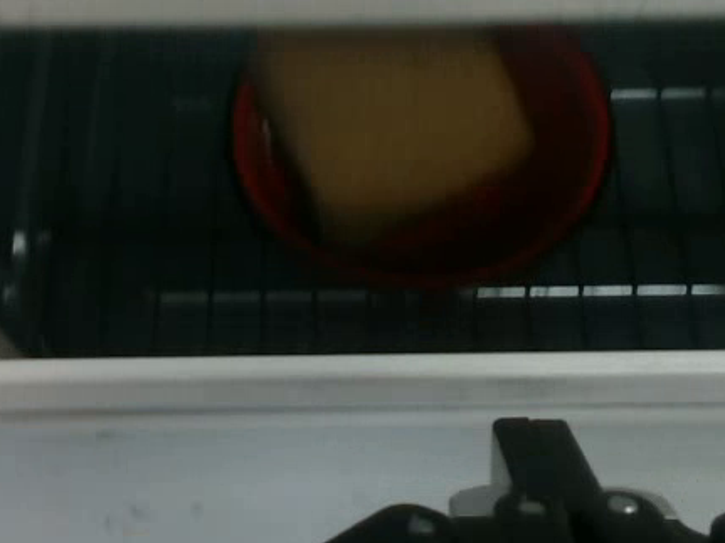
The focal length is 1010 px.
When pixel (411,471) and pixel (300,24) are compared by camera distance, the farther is pixel (411,471).
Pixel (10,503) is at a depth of 44.4 centimeters.
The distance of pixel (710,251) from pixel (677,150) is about 5.5 centimeters.
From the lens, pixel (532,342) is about 46.2 centimeters away.
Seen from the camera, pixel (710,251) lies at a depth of 47.9 centimeters.
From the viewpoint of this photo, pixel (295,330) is 46.6 centimeters away.
